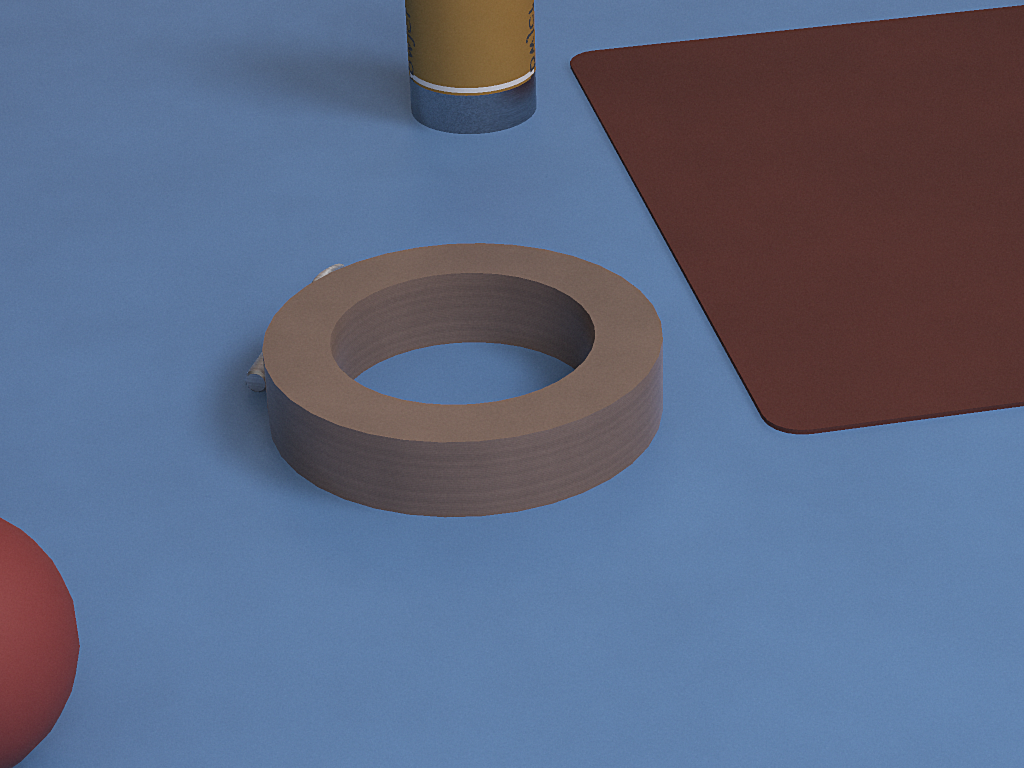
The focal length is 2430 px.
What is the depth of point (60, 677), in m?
0.549
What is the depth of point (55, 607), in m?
0.549
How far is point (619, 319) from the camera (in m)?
0.700
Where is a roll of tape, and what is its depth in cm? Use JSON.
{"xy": [464, 440], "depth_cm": 64.6}
